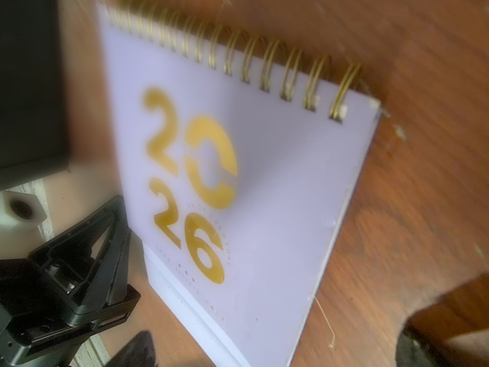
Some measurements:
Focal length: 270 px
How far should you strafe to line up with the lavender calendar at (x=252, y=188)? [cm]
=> Left 1.3 centimetres.
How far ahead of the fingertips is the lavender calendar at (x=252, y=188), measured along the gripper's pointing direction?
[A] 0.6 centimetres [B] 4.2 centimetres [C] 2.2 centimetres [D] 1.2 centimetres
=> [B] 4.2 centimetres
